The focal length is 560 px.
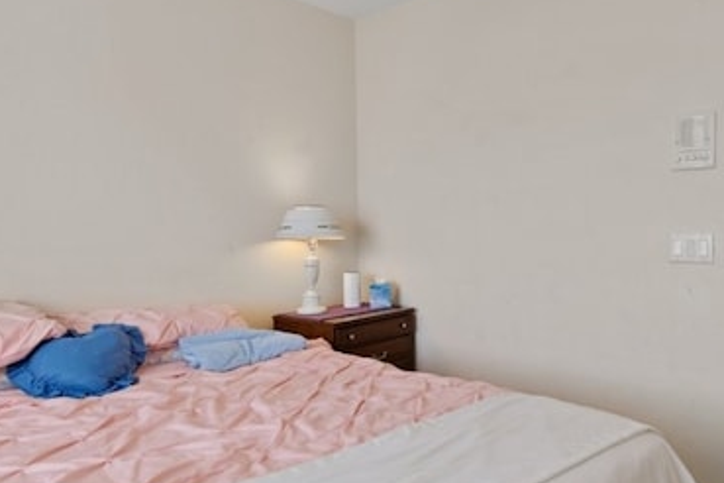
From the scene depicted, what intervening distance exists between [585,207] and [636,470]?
4.62 feet

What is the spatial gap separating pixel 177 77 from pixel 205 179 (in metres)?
0.50

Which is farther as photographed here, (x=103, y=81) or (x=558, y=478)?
(x=103, y=81)

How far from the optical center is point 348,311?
3243 millimetres

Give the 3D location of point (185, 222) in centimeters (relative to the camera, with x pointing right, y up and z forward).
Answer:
(-83, 9, 294)

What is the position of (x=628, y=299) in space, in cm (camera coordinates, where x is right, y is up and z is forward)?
(113, -25, 224)

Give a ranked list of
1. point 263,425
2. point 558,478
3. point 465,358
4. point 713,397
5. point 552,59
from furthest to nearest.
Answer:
1. point 465,358
2. point 552,59
3. point 713,397
4. point 263,425
5. point 558,478

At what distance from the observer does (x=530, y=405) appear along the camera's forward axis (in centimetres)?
153

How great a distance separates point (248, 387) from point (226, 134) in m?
1.54

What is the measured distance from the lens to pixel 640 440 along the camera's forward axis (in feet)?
4.23

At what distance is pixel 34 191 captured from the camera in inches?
99.9

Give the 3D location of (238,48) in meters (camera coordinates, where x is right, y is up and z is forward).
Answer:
(-0.62, 1.01, 3.09)

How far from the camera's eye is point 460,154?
9.71 feet

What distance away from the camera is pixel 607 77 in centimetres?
229

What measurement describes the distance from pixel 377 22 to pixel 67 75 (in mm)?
1672

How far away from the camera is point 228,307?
2.83m

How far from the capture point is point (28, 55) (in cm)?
252

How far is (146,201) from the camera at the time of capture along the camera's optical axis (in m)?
2.81

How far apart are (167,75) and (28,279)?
1.08m

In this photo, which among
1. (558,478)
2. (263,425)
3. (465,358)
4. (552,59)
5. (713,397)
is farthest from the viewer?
(465,358)

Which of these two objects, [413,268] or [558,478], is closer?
[558,478]

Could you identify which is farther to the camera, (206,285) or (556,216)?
(206,285)

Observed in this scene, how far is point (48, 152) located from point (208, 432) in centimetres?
159
